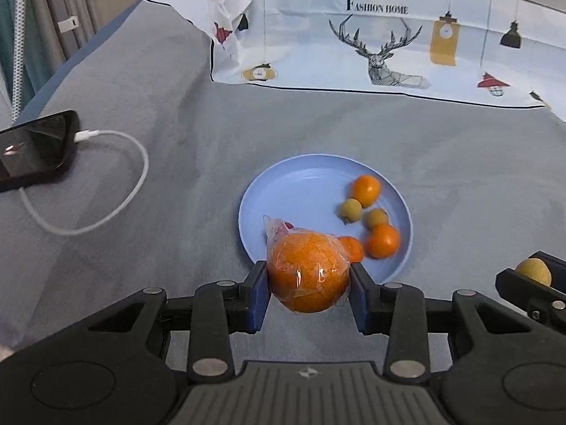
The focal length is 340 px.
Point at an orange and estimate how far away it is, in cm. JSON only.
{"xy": [306, 262], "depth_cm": 12.5}
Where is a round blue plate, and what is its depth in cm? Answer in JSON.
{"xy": [301, 191], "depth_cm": 41.6}
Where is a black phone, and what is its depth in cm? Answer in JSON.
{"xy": [33, 152], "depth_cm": 21.1}
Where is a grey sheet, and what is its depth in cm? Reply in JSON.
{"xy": [495, 186], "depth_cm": 45.2}
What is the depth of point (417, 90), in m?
0.594
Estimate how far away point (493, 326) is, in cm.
7.8
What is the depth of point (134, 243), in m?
0.282
